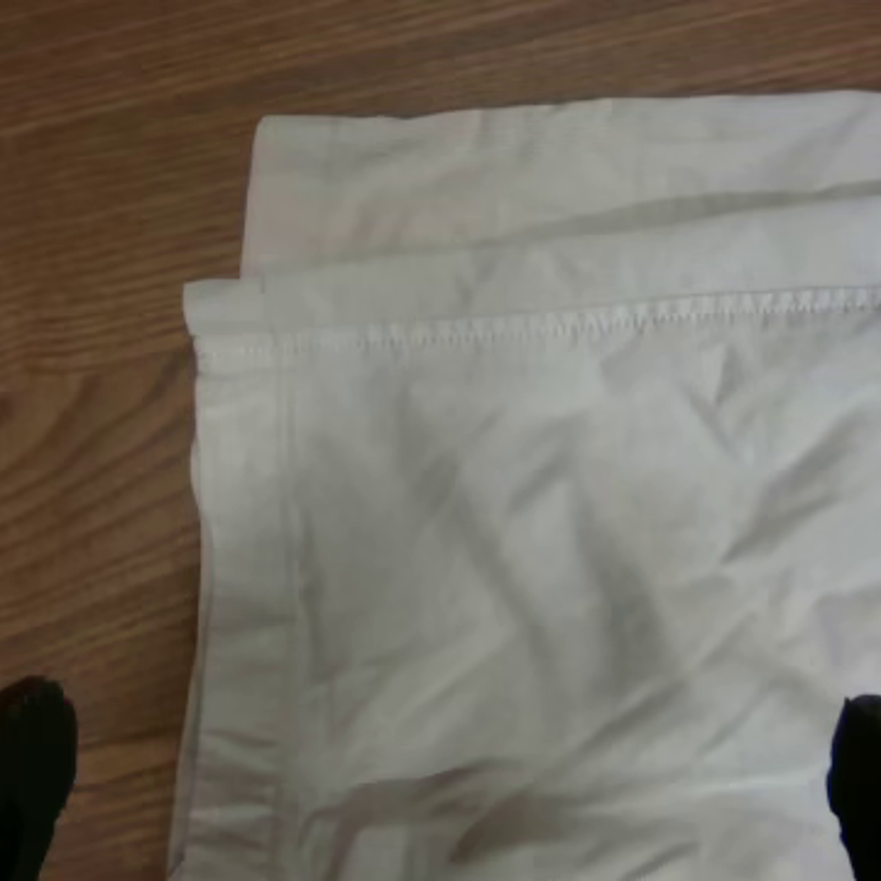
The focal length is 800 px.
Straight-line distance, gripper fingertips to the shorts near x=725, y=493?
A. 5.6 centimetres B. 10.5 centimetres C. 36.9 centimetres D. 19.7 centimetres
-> D
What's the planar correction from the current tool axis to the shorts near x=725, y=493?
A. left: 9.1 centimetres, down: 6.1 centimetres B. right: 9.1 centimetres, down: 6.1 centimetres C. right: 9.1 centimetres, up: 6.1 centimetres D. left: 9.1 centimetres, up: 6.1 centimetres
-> B
